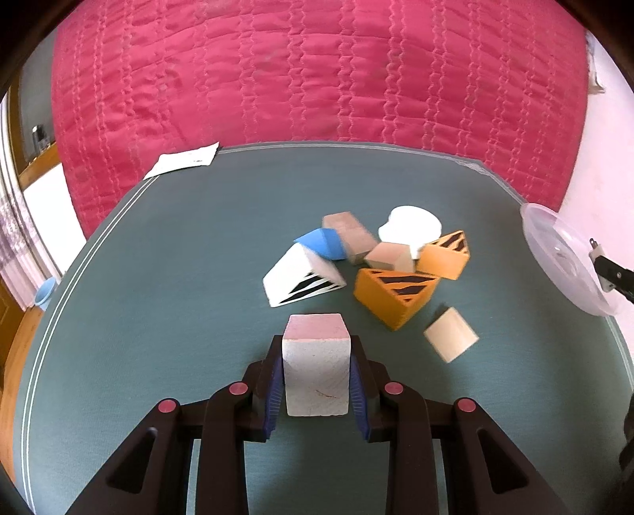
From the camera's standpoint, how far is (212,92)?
14.24 inches

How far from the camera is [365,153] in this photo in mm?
411

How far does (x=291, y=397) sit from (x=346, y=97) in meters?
0.524

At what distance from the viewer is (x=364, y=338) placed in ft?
0.515

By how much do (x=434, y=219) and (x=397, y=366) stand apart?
153 millimetres

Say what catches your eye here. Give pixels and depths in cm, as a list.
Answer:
- pale block (317, 369): 10.1 cm

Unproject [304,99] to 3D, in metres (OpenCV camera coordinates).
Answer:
(-0.028, -0.362, 0.399)

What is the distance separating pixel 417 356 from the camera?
0.484ft

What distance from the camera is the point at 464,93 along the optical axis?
366 millimetres

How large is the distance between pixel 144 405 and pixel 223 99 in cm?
52.9

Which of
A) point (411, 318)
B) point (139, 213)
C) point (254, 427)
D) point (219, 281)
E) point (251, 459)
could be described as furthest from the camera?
point (139, 213)

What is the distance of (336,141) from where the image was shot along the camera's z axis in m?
0.458

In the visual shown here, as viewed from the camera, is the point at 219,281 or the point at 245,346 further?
the point at 219,281

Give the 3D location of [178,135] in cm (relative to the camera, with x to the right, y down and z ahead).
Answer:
(-31.1, -31.8, 41.0)

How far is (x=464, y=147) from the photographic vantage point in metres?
0.463

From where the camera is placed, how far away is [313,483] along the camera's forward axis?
9.4 cm

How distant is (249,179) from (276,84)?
25.0cm

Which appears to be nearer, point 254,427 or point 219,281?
point 254,427
